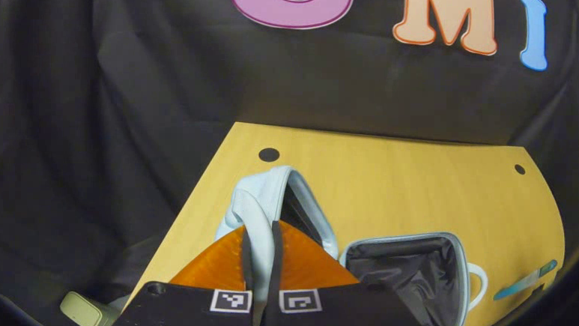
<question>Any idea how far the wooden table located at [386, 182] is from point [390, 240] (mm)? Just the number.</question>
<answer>208</answer>
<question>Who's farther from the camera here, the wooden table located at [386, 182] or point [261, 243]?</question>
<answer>wooden table located at [386, 182]</answer>
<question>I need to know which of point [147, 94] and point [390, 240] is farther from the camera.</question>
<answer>point [147, 94]</answer>
